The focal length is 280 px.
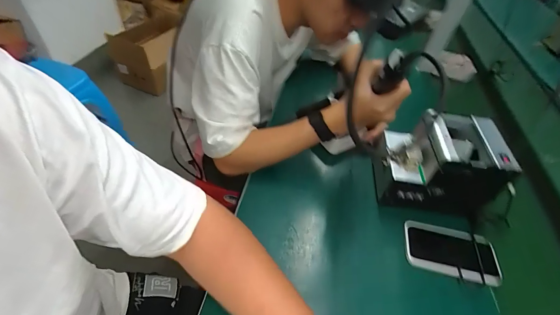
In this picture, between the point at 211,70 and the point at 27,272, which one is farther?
the point at 211,70

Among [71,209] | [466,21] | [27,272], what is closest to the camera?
[27,272]

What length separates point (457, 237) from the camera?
504 millimetres

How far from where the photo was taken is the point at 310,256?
46.9 centimetres

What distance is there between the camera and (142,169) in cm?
30.1

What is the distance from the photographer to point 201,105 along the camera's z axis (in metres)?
0.527

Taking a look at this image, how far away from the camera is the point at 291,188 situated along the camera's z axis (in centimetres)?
68.2

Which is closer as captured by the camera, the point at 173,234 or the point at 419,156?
the point at 173,234

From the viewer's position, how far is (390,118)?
18.52 inches

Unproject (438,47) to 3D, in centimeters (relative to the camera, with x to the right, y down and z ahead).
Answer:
(49.3, -34.1, 88.0)

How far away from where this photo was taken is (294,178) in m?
0.672

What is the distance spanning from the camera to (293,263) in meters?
0.463

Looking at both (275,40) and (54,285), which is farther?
(275,40)

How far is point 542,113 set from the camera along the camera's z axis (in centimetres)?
82.0

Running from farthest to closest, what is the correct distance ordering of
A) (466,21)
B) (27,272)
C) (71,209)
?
(466,21) → (71,209) → (27,272)

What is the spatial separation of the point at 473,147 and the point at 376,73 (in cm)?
22.8

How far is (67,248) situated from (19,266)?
3.9 cm

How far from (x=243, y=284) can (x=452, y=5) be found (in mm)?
913

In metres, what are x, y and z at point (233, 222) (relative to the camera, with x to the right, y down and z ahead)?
(-0.061, 0.085, 0.371)

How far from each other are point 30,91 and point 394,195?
1.708 feet

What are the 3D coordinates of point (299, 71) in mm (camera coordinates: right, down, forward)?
(61, -263, 870)

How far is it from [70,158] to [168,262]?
39.0 cm

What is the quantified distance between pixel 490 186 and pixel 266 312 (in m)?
0.401
